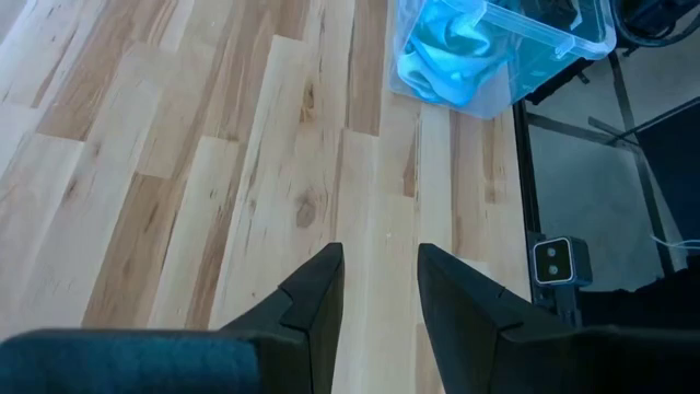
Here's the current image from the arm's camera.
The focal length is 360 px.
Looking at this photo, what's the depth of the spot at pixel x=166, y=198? Approx. 30.6cm
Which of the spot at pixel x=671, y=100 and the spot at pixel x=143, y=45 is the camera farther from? The spot at pixel x=671, y=100
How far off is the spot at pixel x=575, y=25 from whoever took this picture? Approx. 32.9cm
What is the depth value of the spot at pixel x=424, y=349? Approx. 32.6cm
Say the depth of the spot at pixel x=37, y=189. Approx. 27.9cm
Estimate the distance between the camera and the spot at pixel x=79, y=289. Approx. 26.5cm
